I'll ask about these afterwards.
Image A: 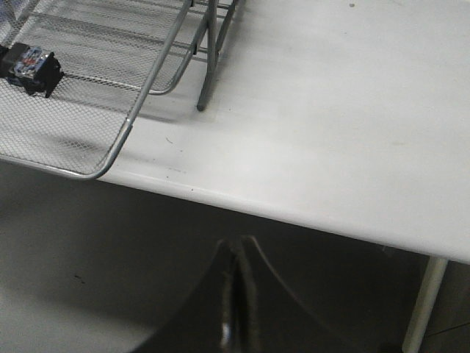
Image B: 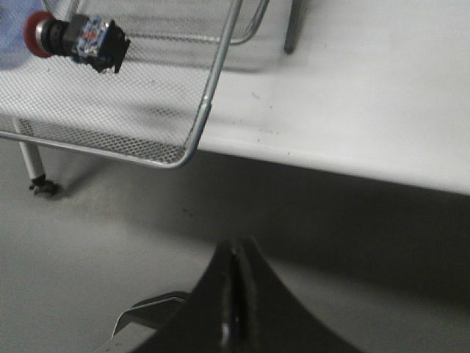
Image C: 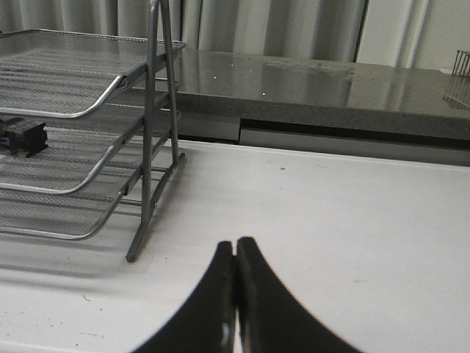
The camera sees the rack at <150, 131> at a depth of 411 millimetres.
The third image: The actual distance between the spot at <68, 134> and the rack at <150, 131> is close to 127 millimetres.
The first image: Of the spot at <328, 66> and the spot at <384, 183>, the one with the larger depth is the spot at <328, 66>.
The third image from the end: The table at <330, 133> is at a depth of 443 millimetres.
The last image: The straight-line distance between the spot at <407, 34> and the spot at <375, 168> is 684 millimetres.
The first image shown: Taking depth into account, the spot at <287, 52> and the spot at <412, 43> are 188 millimetres apart.
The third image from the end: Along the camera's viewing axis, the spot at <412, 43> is 535 millimetres out.
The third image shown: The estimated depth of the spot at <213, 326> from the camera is 68 millimetres.
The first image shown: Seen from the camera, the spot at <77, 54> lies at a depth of 490 millimetres.
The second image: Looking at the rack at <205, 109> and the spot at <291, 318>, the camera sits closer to the spot at <291, 318>.
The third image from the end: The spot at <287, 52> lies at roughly 516 millimetres from the camera.
